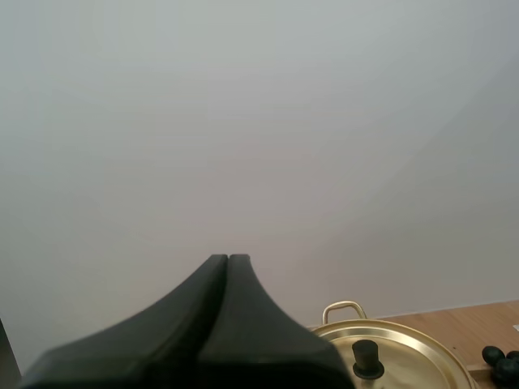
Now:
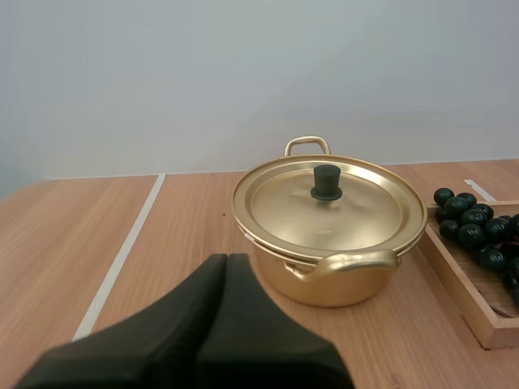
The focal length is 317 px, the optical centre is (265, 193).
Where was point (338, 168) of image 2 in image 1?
[375, 344]
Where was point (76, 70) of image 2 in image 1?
[138, 255]
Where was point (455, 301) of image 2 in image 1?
out of view
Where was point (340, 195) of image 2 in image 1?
[383, 372]
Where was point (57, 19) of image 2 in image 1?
[129, 219]
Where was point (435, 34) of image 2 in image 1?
[439, 194]
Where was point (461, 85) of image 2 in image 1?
[476, 231]
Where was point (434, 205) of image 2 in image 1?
[485, 366]
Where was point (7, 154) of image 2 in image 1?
[71, 330]
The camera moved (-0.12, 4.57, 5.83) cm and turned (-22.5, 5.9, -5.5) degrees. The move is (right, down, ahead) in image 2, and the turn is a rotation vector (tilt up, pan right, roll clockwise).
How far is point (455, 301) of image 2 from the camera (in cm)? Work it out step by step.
In image 1: out of view, so can't triangulate
Depth by eye ≈ 26.7 cm
